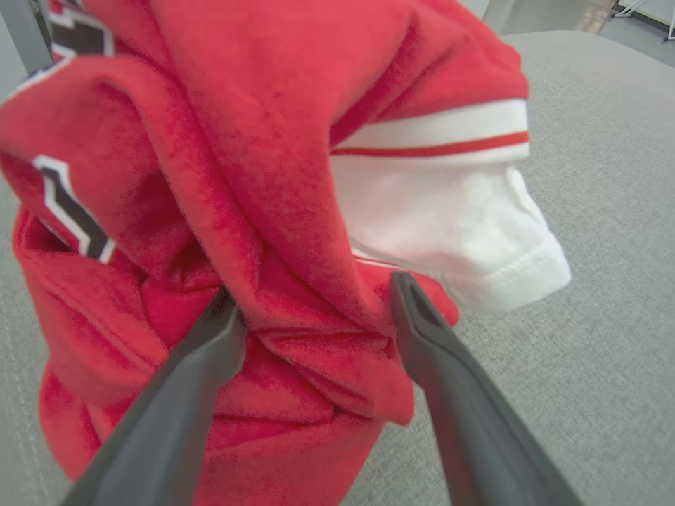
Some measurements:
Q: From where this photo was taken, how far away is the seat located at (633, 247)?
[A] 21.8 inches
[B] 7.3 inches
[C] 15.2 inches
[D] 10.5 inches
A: [D] 10.5 inches
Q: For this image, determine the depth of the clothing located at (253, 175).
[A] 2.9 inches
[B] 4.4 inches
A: [A] 2.9 inches
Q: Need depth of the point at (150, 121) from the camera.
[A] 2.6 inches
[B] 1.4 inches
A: [A] 2.6 inches
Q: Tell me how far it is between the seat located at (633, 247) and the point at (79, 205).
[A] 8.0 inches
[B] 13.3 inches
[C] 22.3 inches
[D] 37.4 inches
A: [B] 13.3 inches
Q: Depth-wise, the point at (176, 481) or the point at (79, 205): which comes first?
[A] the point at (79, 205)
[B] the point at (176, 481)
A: [B] the point at (176, 481)
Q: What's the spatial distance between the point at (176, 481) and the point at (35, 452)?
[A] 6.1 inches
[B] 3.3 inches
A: [A] 6.1 inches
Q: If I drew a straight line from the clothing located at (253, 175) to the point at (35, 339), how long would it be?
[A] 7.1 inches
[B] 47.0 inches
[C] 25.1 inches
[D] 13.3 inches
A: [A] 7.1 inches
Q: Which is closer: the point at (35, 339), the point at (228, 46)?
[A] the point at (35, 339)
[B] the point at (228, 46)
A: [B] the point at (228, 46)
